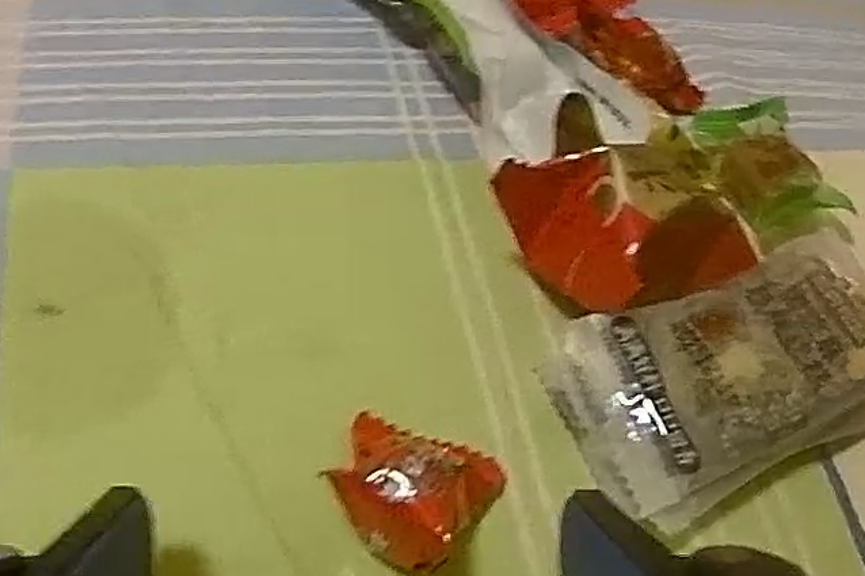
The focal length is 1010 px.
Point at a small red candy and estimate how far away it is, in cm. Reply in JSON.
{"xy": [412, 495], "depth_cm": 16.9}
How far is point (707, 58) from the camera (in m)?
0.298
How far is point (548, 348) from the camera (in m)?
0.220
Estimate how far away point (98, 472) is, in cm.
18.6
